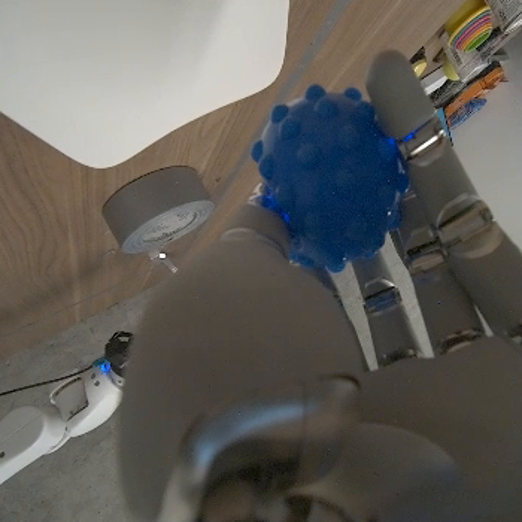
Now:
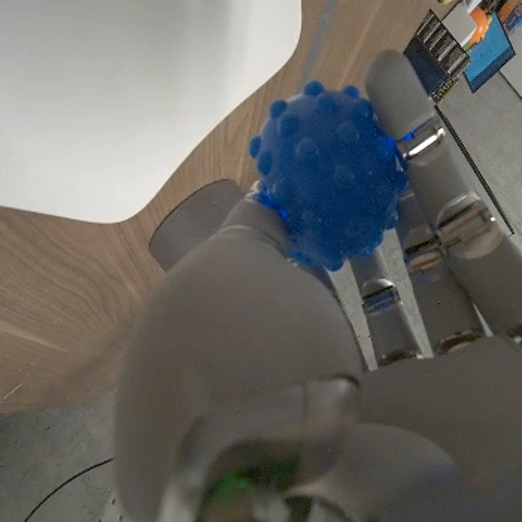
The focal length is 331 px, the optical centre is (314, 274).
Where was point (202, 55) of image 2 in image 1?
[203, 62]
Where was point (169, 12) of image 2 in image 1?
[189, 26]
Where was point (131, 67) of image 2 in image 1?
[150, 52]
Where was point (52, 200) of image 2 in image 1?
[52, 129]
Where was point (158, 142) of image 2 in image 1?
[150, 113]
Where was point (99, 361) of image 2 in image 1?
[7, 316]
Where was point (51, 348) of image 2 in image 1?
out of view
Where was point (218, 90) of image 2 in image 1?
[208, 90]
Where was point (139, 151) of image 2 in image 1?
[132, 115]
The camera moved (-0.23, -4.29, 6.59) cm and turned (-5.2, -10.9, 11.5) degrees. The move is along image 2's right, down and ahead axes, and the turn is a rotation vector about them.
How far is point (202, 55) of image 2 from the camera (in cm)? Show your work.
Same point in image 1: (203, 62)
Lens distortion: small, but non-square pixels can throw off triangulation
Depth ≈ 20.4 cm
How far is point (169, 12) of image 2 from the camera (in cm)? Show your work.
Same point in image 1: (189, 26)
Lens distortion: small, but non-square pixels can throw off triangulation
Depth ≈ 16.8 cm
